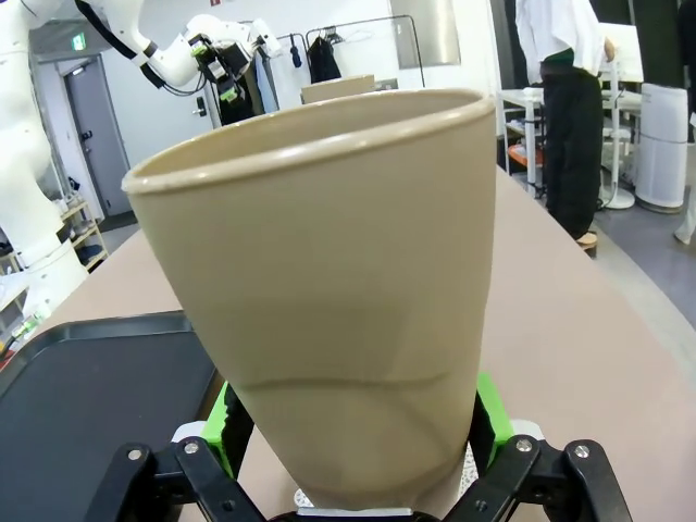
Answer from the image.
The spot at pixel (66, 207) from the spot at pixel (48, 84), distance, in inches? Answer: Best guess: 94.8 inches.
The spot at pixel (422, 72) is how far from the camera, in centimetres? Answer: That's 337.3 centimetres.
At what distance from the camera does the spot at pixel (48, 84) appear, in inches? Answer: It's 131.2 inches away.
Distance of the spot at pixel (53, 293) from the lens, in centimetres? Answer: The spot at pixel (53, 293) sits about 54.3 centimetres away.
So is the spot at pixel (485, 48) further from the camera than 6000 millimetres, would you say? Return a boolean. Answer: False
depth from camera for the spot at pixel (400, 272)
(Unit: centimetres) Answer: 6.5 centimetres from the camera.
